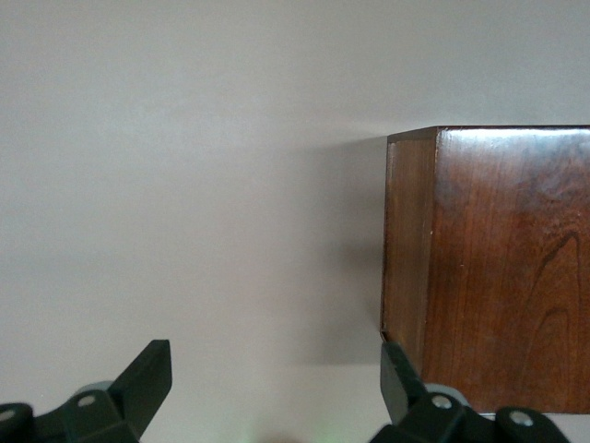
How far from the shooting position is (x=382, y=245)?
0.616 meters

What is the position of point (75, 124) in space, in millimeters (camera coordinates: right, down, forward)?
(-362, -165, 576)

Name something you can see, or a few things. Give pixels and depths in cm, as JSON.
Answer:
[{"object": "box", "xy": [498, 268], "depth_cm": 40.0}]

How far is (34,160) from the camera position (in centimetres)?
58.6

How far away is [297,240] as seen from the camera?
614 mm

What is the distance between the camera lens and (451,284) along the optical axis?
0.403 m

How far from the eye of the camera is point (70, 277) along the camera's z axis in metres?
0.625

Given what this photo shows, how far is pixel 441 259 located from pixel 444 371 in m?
0.140

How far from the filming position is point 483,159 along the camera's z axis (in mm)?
377

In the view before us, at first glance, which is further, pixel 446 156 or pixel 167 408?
pixel 167 408

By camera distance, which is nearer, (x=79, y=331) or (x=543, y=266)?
(x=543, y=266)

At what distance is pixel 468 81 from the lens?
0.565 metres

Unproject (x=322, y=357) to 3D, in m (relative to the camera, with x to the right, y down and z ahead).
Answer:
(0.045, 0.243, 0.656)

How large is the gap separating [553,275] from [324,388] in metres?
0.436

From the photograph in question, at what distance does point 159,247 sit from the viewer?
0.616m

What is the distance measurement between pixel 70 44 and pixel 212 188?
30.9 centimetres

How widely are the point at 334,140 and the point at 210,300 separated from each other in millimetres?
349

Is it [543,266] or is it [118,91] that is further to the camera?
[118,91]
